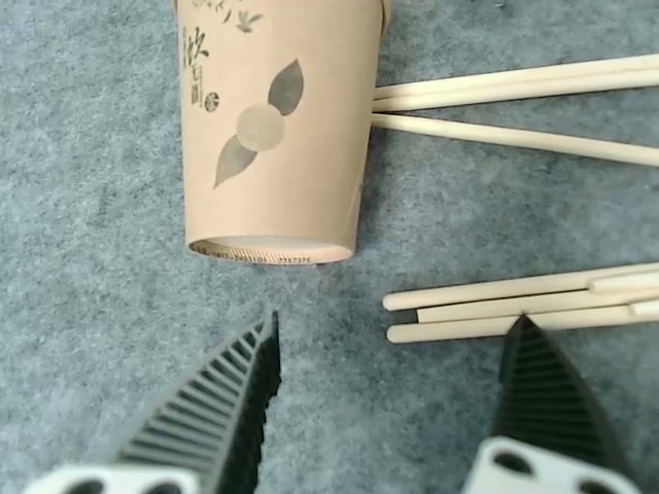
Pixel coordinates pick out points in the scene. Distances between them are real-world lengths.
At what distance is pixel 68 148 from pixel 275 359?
0.423 feet

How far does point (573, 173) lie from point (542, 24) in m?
0.055

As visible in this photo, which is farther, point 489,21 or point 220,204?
point 489,21

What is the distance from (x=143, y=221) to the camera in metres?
0.170

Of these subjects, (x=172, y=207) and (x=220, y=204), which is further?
(x=172, y=207)

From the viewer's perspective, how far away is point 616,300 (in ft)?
0.426

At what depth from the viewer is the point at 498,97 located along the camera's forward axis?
0.151m

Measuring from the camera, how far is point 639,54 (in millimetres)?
153

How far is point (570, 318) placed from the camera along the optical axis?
0.430ft

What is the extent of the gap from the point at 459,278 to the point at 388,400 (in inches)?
1.67

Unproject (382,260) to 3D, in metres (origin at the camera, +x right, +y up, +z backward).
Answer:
(0.020, -0.006, -0.149)

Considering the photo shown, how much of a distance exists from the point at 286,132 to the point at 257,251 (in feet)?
0.155

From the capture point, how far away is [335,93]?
123 mm

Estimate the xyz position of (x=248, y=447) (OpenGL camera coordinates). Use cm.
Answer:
(-1.4, -4.0, -9.1)

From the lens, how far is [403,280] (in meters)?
0.146

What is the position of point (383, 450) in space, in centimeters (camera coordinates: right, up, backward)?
(1.9, -6.0, -13.6)

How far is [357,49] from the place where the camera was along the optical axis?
0.129 metres

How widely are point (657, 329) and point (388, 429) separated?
80mm

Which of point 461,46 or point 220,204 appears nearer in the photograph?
point 220,204

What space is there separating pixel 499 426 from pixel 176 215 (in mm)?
127

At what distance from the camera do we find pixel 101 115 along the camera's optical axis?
0.611ft
